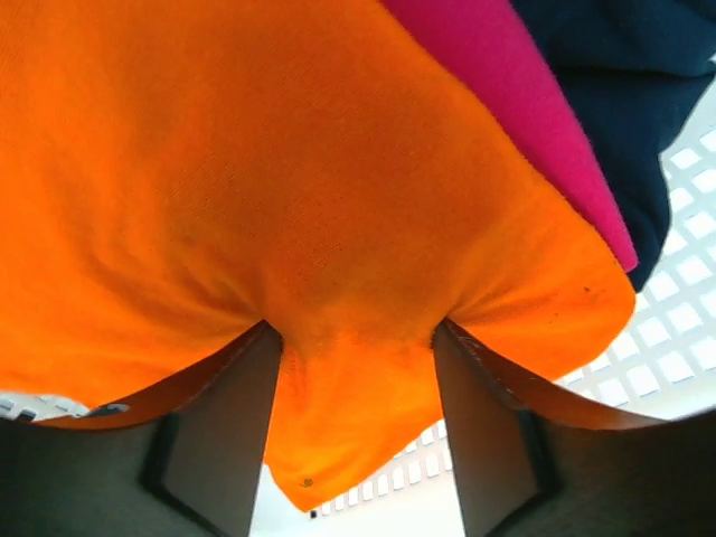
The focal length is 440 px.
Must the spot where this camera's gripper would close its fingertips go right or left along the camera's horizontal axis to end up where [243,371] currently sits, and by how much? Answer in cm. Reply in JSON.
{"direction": "left", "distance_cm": 2.6}

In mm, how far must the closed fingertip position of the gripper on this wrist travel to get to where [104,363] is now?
93

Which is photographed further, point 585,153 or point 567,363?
point 567,363

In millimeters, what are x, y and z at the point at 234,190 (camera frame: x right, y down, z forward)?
(-30, -20, 105)

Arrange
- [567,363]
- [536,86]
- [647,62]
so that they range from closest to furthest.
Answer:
[536,86]
[647,62]
[567,363]

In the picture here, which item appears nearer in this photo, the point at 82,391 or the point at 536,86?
the point at 536,86

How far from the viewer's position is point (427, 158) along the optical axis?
0.100 m

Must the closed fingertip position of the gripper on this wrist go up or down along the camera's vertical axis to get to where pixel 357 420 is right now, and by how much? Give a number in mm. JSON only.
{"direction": "down", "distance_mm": 39}

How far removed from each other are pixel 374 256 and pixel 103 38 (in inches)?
2.95

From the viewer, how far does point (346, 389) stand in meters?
0.152

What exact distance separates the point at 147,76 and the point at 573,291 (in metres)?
0.127

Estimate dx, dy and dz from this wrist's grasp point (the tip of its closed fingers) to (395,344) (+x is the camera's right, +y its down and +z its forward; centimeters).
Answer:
(1.3, 0.4, -1.2)

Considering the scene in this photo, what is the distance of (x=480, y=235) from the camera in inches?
4.38

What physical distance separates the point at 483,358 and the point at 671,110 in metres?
0.112

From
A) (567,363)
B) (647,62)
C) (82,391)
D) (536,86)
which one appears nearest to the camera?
(536,86)

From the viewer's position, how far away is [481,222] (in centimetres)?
10.9

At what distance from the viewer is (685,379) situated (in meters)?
0.137

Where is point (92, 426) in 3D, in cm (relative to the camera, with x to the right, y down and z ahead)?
(-3.6, 2.0, 5.8)

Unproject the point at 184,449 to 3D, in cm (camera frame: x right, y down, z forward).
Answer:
(-2.8, 2.7, 6.8)

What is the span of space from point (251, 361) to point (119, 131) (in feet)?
0.201

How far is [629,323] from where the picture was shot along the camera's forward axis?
15.7cm

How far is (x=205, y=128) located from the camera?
0.097 meters

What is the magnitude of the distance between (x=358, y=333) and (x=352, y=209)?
1.65 inches

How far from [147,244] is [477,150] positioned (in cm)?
8.7

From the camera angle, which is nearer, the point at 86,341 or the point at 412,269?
the point at 412,269

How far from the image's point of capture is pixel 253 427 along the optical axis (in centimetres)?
11.0

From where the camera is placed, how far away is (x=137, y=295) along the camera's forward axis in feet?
0.427
